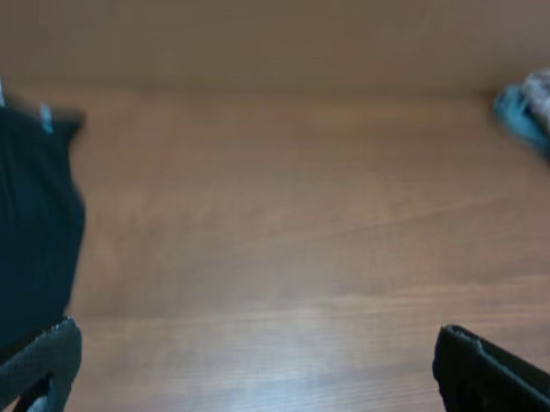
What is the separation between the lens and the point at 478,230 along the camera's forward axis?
478 mm

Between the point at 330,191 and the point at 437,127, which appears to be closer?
the point at 330,191

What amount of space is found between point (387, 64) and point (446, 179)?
216 mm

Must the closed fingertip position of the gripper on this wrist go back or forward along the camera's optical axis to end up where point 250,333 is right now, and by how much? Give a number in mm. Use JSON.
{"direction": "forward", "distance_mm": 243}

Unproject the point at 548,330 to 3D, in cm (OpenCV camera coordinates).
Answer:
(28.5, 13.0, 39.5)

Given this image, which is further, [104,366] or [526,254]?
[526,254]

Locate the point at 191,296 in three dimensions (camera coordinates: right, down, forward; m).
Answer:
(-0.080, 0.087, 0.352)

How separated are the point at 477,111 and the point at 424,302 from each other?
0.449m

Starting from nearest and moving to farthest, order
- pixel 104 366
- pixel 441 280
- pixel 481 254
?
pixel 104 366, pixel 441 280, pixel 481 254

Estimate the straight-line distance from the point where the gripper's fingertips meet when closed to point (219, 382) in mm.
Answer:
243

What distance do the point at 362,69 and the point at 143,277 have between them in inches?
18.65

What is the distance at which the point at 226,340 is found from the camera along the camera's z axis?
330 millimetres

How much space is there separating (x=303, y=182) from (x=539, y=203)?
341 mm

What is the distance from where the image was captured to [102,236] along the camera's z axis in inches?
14.97

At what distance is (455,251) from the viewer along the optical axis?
1.468 ft

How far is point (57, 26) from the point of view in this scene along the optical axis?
0.469 meters

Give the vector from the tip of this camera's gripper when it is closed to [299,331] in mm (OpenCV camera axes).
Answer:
(27, 83, 253)

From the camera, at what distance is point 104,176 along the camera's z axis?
43.5cm

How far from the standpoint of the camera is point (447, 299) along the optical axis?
400 millimetres

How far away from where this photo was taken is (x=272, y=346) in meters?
0.334

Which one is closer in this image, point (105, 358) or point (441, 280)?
point (105, 358)

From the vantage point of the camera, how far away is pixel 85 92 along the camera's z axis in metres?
0.538

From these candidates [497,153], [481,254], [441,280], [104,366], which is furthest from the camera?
[497,153]

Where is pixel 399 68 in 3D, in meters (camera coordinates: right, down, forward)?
(0.206, -0.229, 0.625)

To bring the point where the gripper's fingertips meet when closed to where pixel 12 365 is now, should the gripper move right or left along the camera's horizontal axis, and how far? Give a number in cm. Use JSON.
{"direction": "left", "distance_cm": 4.5}

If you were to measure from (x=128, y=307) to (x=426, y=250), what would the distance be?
331 millimetres

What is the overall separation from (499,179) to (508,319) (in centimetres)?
24.2
